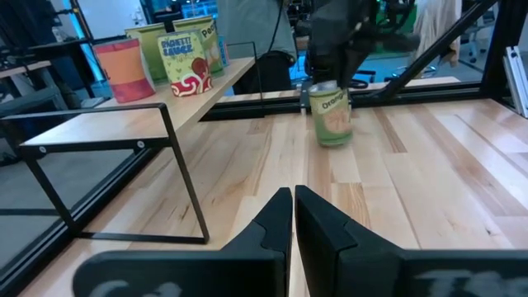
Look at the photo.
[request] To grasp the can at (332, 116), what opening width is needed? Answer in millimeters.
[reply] 68 mm
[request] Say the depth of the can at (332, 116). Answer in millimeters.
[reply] 467 mm
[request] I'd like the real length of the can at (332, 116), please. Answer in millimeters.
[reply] 118 mm
